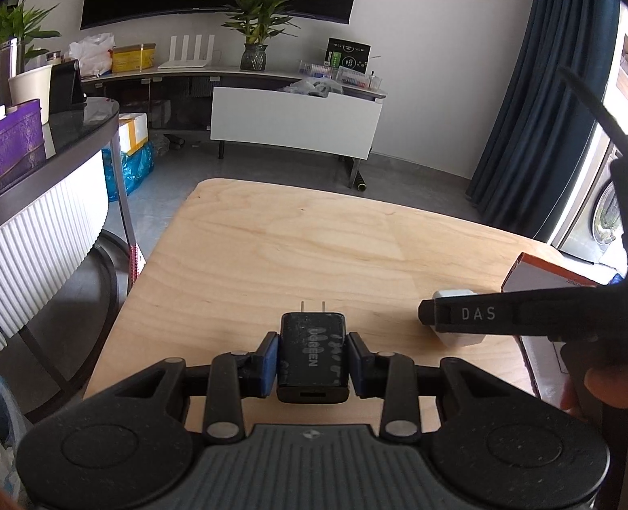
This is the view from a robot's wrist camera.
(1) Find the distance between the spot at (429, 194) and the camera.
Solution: Around 124.9 centimeters
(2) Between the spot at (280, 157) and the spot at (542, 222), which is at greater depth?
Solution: The spot at (280, 157)
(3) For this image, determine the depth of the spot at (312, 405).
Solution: Around 13.4 centimeters
